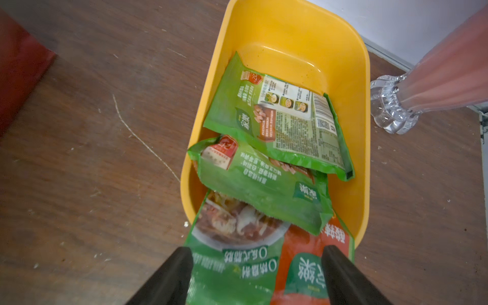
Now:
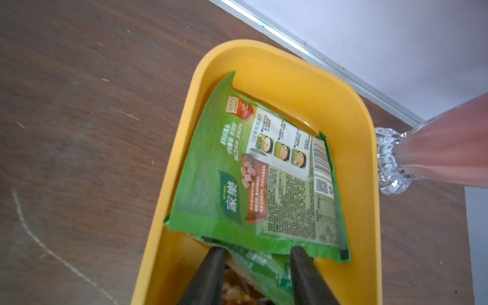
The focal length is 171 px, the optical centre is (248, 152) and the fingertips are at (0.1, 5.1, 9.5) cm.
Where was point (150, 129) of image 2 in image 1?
[193, 64]
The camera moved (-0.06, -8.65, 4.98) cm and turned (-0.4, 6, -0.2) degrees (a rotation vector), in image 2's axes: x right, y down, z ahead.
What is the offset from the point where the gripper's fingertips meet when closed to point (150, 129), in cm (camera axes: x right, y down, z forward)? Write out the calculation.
In image 1: (193, 64)
Lens distortion: small, but non-square pixels can throw off triangulation
Depth by eye ≈ 15.9 cm
Right of the camera ≈ -9.2 cm
Down from the camera ≈ -2.0 cm
Offset = (right, down, depth) − fingertips = (-9.2, -2.0, 15.9) − (0.1, 5.1, 9.5) = (-9.3, -7.1, 6.4) cm
Between the fingers? no
